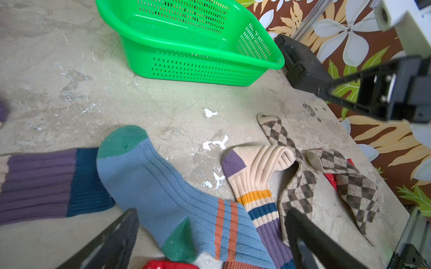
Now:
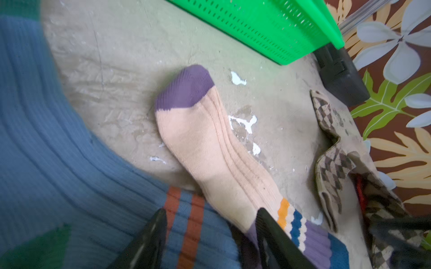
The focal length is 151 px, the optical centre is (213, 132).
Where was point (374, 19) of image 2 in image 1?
[324, 17]
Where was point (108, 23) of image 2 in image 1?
[123, 111]
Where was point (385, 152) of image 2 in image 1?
[363, 125]
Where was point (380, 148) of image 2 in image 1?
[358, 123]
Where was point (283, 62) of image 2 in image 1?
[246, 85]
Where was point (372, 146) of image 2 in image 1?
[351, 124]
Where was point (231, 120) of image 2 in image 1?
[209, 144]
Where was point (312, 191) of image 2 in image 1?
[281, 177]
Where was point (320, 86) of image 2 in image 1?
[288, 88]
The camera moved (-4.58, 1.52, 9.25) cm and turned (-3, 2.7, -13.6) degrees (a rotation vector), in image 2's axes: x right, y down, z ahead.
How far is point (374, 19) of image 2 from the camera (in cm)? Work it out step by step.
Match in image 1: (324, 17)
Lens distortion: small, but non-square pixels can throw off triangulation
Depth by eye: about 55.0 cm
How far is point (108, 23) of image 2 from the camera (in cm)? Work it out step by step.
Match in image 1: (123, 111)
Lens distortion: small, but non-square pixels can throw off triangulation
Depth by eye: about 13.6 cm
